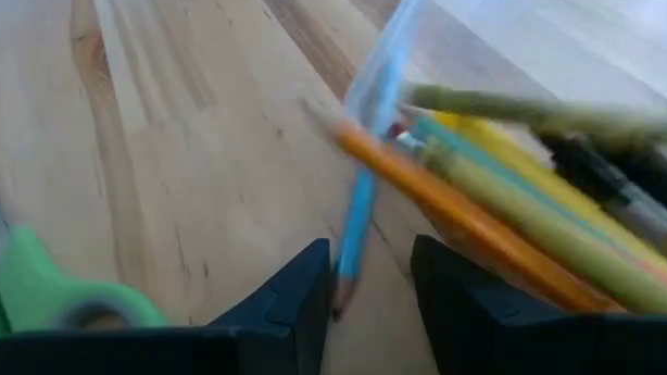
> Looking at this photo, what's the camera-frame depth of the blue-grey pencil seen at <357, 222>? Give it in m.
0.116
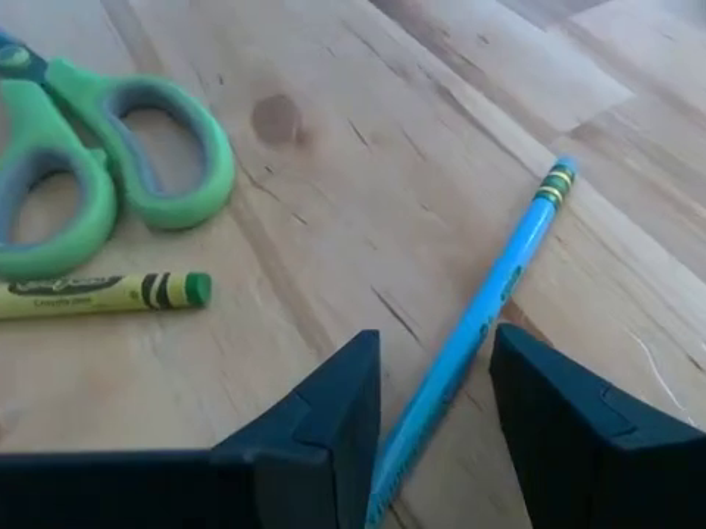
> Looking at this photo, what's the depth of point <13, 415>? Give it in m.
0.089
